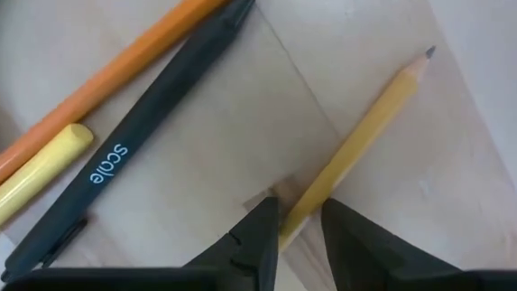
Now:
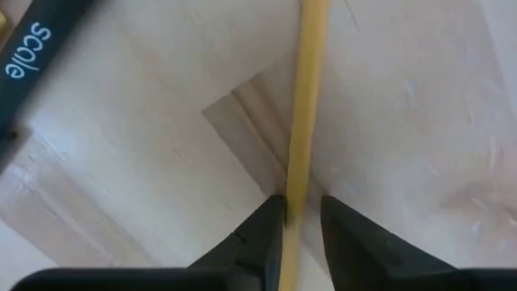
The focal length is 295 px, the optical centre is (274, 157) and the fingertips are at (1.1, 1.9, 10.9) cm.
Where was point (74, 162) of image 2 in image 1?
[129, 241]
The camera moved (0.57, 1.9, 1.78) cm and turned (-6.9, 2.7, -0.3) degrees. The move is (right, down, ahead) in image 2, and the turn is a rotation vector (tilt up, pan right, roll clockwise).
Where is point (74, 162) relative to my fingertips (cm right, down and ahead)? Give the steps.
Same point in image 1: (129, 241)
Lens distortion: small
Corrected for the turn = (129, 241) rotated by (6.9, -2.7, 0.3) degrees = (115, 204)
Shift in y = 204 − 162 = 42 px
Pixels from centre = 204 − 157 = 47 px
Depth = (focal length × move down − pixels from centre × move ahead) / shift = (295 × 1.9 − 47 × 1.78) / 42 = (560.5 − 83.66) / 42 = 476.84 / 42 = 11.4 cm
Right of the camera = (x − centre x) × depth / focal length = (74 − 274) × 11.4 / 295 = -7.7 cm
Down from the camera = (y − centre y) × depth / focal length = (162 − 157) × 11.4 / 295 = 0.2 cm
From the fingertips = (right, down, depth) − fingertips = (-7.7, 0.2, 11.4) − (1.1, 1.9, 10.9) = (-8.8, -1.7, 0.5) cm
Would the fingertips close on that exact spot? no
